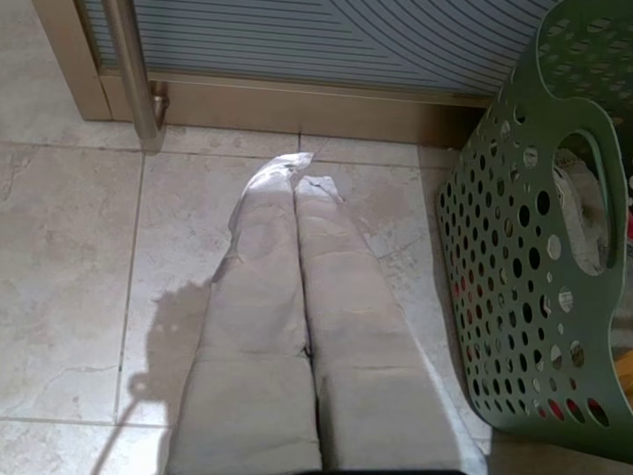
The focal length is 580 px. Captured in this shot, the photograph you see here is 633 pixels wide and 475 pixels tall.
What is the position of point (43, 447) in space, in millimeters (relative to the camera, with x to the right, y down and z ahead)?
(-293, 226, 589)

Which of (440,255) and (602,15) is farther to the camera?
(440,255)

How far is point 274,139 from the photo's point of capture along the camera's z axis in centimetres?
76.4

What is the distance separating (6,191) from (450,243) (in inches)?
21.44

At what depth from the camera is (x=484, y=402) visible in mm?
642

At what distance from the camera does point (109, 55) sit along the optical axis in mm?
621

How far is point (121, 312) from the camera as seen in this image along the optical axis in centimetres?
65.1

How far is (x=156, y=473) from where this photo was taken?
0.607 metres

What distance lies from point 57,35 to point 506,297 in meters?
0.514

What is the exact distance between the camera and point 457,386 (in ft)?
2.306

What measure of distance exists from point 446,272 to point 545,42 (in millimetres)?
297

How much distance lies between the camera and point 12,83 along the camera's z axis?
2.341ft

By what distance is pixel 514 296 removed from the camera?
0.544m

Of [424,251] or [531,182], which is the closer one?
[531,182]

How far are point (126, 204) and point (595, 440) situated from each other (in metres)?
0.536

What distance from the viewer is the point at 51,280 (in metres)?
0.646

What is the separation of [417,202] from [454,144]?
10.0cm

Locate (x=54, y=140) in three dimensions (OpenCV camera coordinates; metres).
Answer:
(-0.338, -0.126, 0.701)

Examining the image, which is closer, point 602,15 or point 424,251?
point 602,15

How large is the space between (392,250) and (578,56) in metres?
0.294

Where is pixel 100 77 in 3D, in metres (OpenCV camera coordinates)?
(-0.253, -0.188, 0.640)
